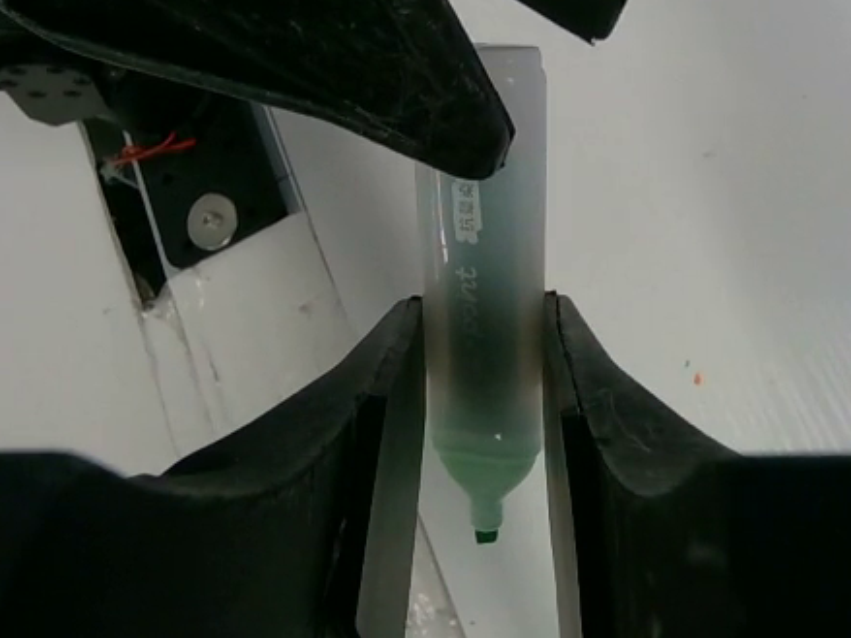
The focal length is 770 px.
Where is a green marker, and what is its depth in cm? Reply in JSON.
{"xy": [481, 227], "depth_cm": 12.8}
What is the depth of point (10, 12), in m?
0.11
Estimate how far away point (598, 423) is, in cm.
8.5
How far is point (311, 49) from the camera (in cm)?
11.7
